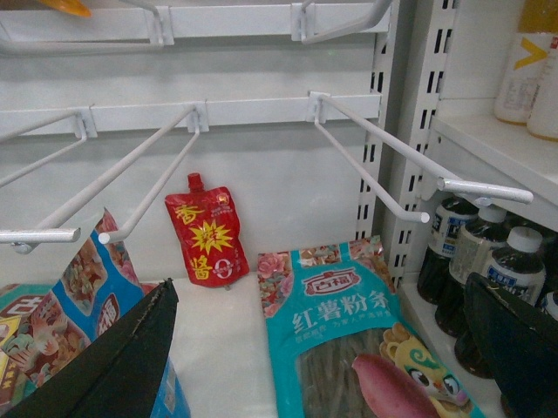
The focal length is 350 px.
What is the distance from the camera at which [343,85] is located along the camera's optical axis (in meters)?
0.443

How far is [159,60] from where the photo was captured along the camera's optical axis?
39.6 cm

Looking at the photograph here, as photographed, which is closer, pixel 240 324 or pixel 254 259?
pixel 240 324

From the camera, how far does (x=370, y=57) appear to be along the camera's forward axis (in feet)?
1.428

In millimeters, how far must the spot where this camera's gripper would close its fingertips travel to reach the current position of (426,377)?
321

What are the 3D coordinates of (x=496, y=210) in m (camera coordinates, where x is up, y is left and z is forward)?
(0.011, -0.255, 0.430)

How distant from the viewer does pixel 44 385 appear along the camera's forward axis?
0.063 m

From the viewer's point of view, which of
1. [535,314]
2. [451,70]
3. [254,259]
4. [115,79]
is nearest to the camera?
[535,314]

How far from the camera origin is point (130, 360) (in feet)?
0.241

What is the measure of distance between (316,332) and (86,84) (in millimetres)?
392

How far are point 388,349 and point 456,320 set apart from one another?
0.610ft

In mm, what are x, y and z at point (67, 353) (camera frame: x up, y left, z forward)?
(-79, 130, 205)

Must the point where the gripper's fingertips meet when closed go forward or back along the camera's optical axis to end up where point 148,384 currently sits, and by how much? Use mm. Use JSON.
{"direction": "back", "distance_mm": 18}

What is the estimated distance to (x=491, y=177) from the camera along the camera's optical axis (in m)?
0.368

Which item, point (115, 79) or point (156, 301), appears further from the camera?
point (115, 79)

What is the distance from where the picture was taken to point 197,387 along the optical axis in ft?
1.300

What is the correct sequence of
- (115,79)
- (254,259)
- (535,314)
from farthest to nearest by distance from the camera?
(254,259) > (115,79) > (535,314)

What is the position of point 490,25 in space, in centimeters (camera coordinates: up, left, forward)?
(23.9, -24.7, 42.9)

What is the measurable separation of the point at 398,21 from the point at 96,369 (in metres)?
0.496

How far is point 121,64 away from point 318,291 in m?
0.365

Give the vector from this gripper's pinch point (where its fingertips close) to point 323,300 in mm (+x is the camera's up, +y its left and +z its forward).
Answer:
(-83, -35, 354)

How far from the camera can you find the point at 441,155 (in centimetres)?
47.0

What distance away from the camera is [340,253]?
1.818 feet

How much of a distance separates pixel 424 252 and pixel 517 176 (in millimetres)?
293

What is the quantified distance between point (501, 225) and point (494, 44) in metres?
0.229

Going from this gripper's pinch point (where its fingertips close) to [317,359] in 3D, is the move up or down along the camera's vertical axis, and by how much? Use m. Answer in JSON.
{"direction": "down", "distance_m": 0.132}

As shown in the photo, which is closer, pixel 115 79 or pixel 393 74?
pixel 115 79
